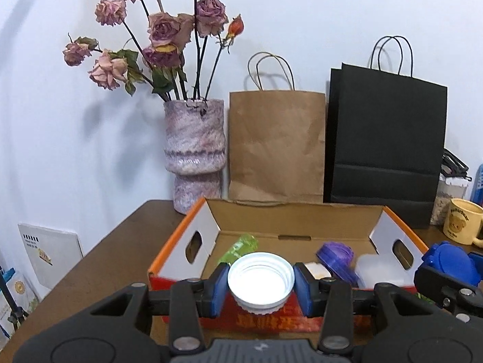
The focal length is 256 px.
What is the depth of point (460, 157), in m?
0.554
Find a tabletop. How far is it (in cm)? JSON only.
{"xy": [104, 269], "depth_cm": 33.2}
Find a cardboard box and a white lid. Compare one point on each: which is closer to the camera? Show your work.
Cardboard box: at (294, 222), depth: about 44.5 cm
White lid: at (261, 281), depth: about 13.3 cm
Comparison: 13.3 < 44.5
Answer: white lid
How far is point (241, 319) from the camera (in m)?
0.239
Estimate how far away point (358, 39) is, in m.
0.471
